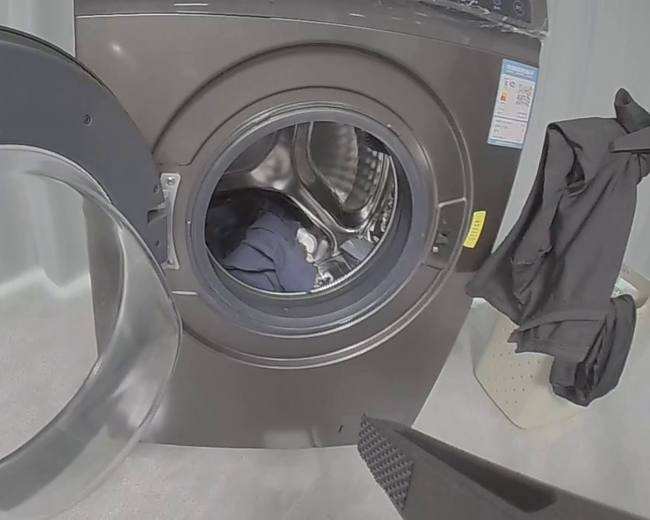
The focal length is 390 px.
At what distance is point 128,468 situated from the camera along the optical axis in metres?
0.607

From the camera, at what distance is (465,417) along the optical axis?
94.8 cm

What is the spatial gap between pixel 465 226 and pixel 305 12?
1.204 ft

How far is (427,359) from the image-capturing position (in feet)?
2.314

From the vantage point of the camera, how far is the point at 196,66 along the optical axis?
1.251 ft

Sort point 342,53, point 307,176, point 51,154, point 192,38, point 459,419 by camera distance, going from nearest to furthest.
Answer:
point 51,154
point 192,38
point 342,53
point 307,176
point 459,419

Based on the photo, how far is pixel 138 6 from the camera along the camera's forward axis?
1.079 feet

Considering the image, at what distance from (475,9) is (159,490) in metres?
0.856

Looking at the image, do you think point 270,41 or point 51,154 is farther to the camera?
point 270,41

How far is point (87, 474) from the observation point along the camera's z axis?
0.285m

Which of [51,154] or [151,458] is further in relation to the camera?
[151,458]

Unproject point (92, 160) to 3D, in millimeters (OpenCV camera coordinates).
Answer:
(-191, -85, 281)

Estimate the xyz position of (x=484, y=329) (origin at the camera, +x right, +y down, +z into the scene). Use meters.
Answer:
(0.524, 0.221, 1.310)

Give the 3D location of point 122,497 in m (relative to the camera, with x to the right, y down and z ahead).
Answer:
(-0.309, 0.423, 0.553)

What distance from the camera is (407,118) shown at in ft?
1.627

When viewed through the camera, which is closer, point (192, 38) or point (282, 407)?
point (192, 38)

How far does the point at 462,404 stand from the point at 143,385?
0.860m

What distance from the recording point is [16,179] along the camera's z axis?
0.211 m

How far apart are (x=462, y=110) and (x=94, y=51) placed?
0.454m

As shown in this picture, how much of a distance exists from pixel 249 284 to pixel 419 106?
39.5 centimetres

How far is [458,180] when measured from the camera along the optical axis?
1.833 feet

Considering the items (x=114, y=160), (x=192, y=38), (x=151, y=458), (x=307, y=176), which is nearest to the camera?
(x=114, y=160)

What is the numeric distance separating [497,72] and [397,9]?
16.5cm
